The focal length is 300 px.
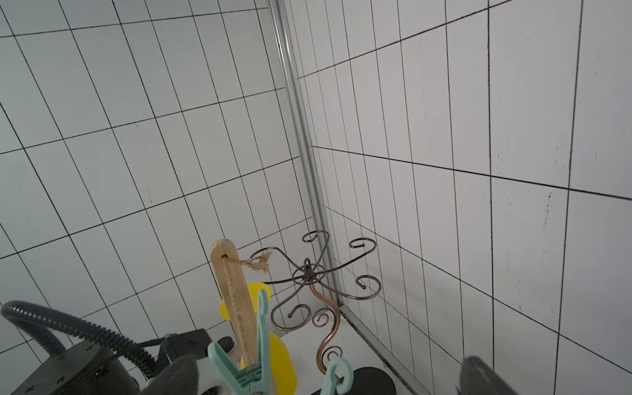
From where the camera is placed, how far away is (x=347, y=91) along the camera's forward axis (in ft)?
1.84

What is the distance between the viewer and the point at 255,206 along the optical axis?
78.3cm

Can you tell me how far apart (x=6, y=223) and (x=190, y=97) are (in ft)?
1.32

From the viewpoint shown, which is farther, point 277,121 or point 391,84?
point 277,121

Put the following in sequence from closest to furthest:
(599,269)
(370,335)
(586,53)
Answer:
(586,53) < (599,269) < (370,335)

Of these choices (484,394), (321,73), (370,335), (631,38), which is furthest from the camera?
(370,335)

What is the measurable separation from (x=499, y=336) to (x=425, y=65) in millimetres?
355

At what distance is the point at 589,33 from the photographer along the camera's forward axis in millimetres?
223

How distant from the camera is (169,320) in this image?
28.99 inches

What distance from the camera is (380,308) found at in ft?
2.32

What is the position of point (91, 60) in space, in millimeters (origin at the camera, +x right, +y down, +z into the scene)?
(-427, -244, 588)

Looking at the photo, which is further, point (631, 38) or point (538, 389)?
point (538, 389)

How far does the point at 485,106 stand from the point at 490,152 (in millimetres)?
48

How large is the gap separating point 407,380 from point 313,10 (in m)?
0.76

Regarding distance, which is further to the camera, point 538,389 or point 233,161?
point 233,161

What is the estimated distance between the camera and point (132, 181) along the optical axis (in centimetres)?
65.2

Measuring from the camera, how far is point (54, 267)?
0.62 m

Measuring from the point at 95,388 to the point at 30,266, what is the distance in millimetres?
554

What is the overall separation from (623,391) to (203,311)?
2.544 ft

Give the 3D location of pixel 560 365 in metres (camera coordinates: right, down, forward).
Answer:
(0.281, 0.181, 0.326)

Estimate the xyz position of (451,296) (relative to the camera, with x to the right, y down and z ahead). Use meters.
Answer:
(0.218, 0.149, 0.465)

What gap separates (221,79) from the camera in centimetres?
69.6

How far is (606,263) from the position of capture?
0.837 feet
